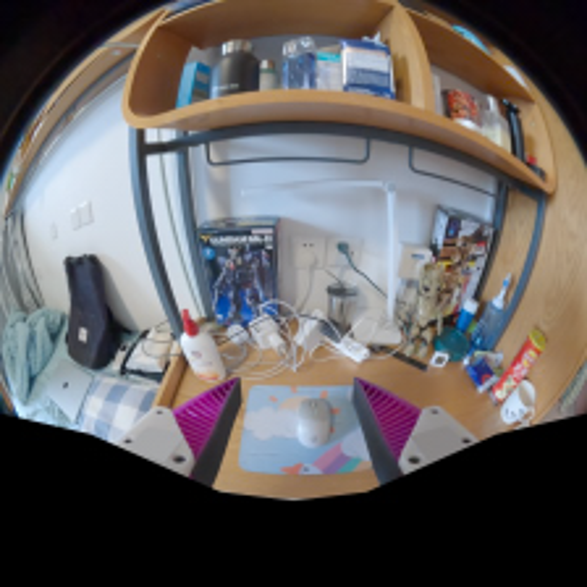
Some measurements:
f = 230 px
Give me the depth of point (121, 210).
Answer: 21.1 in.
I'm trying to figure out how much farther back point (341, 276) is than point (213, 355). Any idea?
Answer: 6.5 in.
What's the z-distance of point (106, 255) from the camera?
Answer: 24.5 in.
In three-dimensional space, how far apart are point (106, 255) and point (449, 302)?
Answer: 46.3 in.
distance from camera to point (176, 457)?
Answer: 2.4 in.
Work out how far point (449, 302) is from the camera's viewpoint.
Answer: 22.4 in.
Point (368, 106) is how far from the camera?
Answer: 7.1 in.
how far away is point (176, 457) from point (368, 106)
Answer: 12.8 in.
